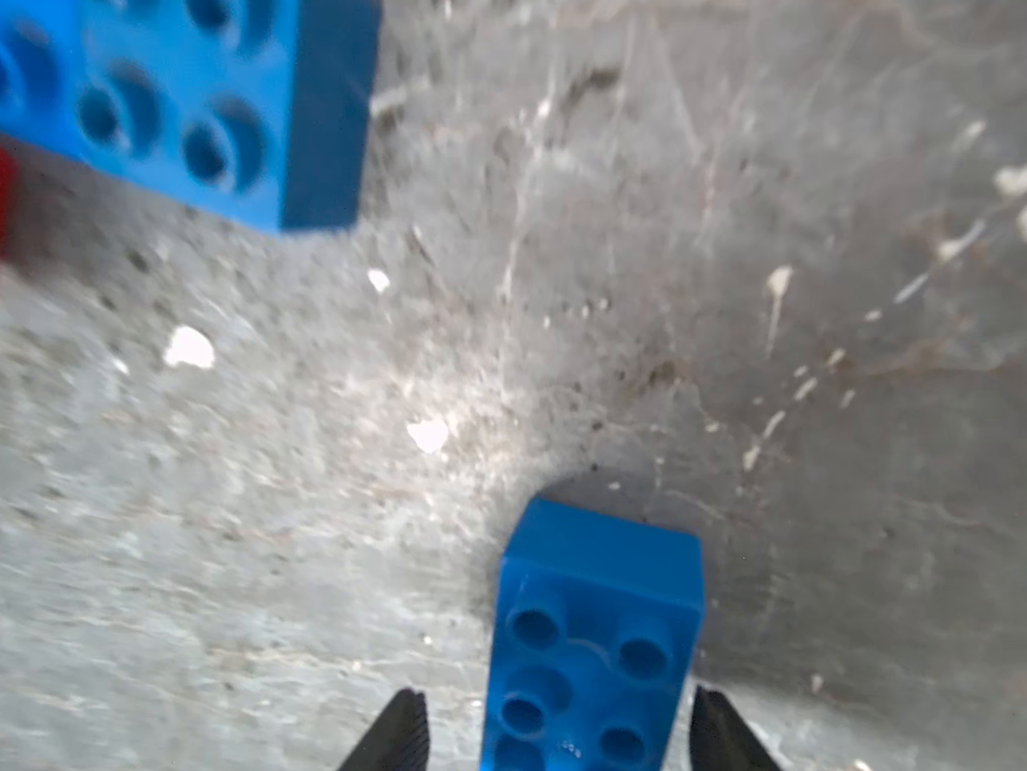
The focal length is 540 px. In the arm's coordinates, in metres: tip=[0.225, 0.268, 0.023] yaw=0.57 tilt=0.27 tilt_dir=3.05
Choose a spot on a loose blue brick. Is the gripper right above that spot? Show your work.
Loose blue brick: pixel (594, 675)
Going straight down, the gripper lands at: (571, 714)
Offset right in the image: about 0.005 m
Offset up in the image: about 0.015 m
Image right, in the arm's axes = (cos(yaw), sin(yaw)) = (cos(0.57), sin(0.57)) = (0.842, 0.540)
Image up, in the arm's axes = (-sin(yaw), cos(yaw)) = (-0.540, 0.842)
Move = offset right * image right + offset up * image up = 0.005 * (0.842, 0.540) + 0.015 * (-0.540, 0.842) = (-0.004, 0.015) m
Goal = tip + move = (0.225, 0.268) + (-0.004, 0.015) = (0.221, 0.283) m
Distance to move = sqrt((-0.004)^2 + 0.015^2) = 0.016 m
Lined up (within 0.02 m)? 0.016 < 0.02, so yes
